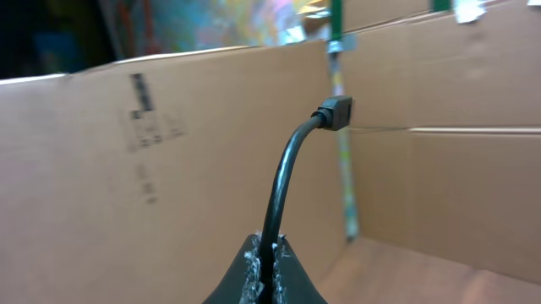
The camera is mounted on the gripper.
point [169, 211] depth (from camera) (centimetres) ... 51
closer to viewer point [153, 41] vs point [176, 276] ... point [176, 276]
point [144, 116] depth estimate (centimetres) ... 47
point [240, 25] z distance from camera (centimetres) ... 115
